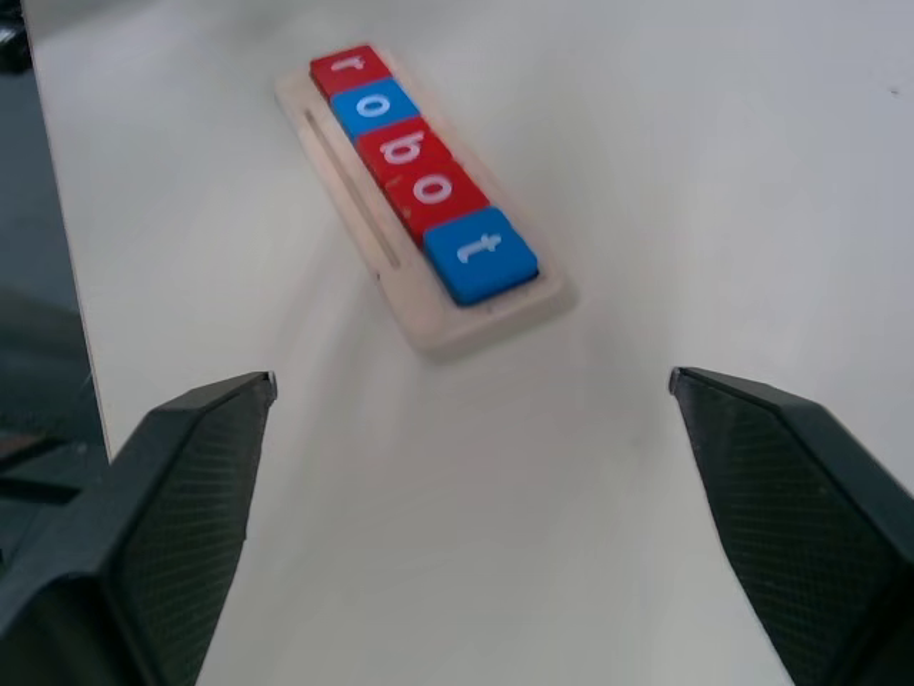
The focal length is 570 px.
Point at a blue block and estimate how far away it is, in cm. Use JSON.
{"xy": [480, 257], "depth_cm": 19.8}
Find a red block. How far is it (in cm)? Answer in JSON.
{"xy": [353, 67], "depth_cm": 26.0}
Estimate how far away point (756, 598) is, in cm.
7.7
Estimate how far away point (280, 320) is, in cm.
21.0
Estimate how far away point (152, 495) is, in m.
0.061
